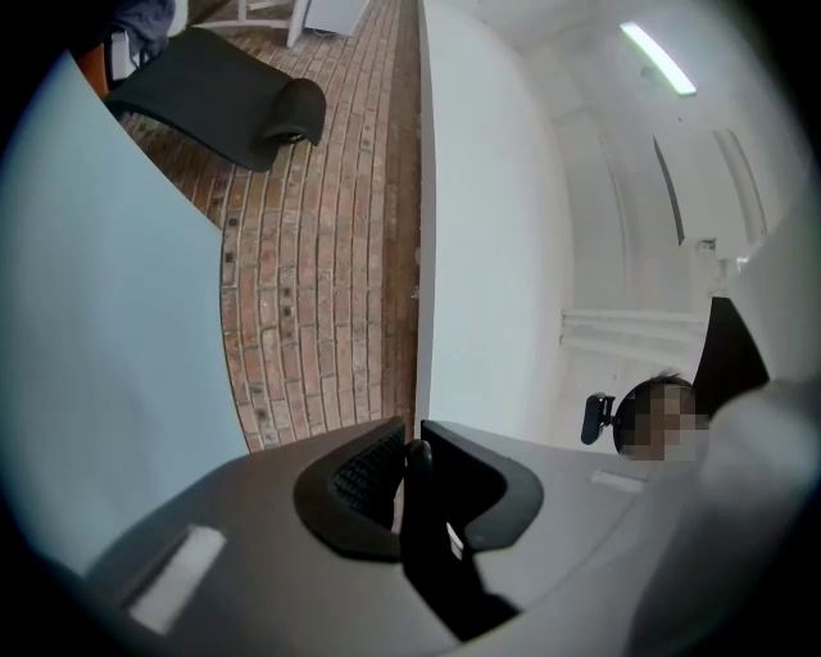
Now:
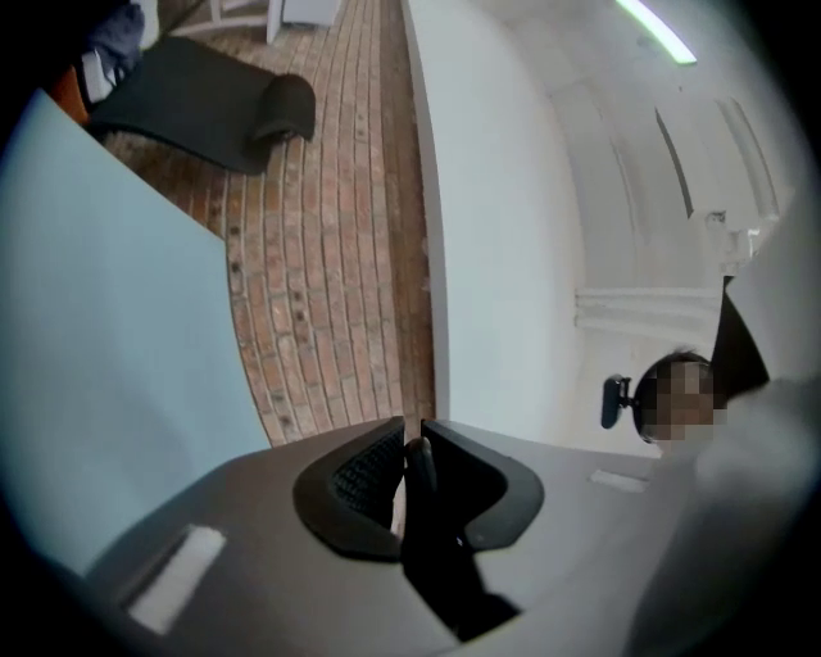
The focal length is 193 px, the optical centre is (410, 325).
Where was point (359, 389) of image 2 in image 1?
[340, 390]
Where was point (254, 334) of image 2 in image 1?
[241, 324]
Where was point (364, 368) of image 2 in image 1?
[346, 369]
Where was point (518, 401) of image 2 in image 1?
[499, 414]
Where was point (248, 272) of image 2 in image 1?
[241, 264]
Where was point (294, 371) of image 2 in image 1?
[276, 366]
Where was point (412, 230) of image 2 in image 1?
[405, 239]
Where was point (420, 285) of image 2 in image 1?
[409, 293]
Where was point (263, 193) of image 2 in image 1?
[265, 189]
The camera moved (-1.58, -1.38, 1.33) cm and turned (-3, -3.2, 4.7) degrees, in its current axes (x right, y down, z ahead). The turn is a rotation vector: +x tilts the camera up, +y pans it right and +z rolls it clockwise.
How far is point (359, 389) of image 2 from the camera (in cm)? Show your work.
In image 1: (340, 390)
Lens distortion: small
Without the rotation = (340, 390) rotated by (3, 3.2, -4.7) degrees = (358, 383)
Disparity in y = 383 - 389 = -6 px, too small to triangulate
Depth by eye ≈ 69.7 cm
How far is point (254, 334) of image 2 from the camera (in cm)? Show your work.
In image 1: (241, 324)
Lens distortion: too large to triangulate
Depth by eye ≈ 50.5 cm
